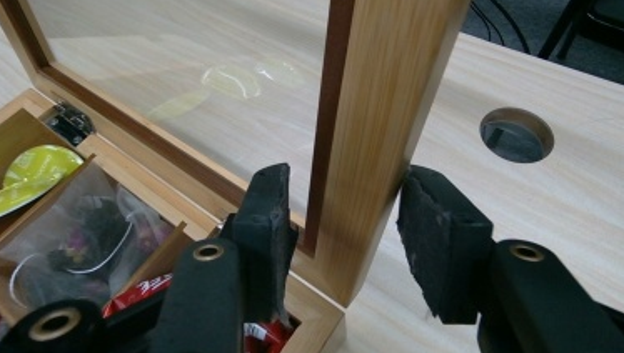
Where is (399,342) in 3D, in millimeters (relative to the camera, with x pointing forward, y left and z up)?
(199, -48, -90)

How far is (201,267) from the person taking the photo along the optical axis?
64 mm

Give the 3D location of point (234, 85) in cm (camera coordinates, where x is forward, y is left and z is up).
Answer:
(30.7, 6.6, 7.8)

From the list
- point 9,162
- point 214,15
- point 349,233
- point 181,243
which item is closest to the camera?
point 349,233

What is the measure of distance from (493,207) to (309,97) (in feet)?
0.518

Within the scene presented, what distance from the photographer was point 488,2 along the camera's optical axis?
4.221 feet

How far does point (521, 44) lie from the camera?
1169 mm

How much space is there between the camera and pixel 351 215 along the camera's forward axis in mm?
90

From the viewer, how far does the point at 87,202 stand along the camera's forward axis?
17.7 cm

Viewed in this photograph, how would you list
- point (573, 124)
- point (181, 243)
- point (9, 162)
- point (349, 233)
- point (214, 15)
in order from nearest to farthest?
point (349, 233) < point (181, 243) < point (9, 162) < point (573, 124) < point (214, 15)

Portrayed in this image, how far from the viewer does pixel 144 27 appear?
0.361 metres

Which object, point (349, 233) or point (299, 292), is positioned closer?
point (349, 233)

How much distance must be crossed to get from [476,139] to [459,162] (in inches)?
0.97

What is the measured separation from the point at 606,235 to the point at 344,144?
22.5 centimetres

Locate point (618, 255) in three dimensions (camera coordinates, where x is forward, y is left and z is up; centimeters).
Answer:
(21.1, -17.9, -4.6)

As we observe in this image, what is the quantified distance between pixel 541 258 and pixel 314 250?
0.074 metres

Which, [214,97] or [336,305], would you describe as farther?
[214,97]

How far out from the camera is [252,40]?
1.101ft

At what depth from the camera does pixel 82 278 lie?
17.1 centimetres

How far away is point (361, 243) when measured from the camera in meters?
0.094

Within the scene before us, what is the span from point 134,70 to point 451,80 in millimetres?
279

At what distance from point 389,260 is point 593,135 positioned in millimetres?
175

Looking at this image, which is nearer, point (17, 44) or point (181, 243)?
point (181, 243)
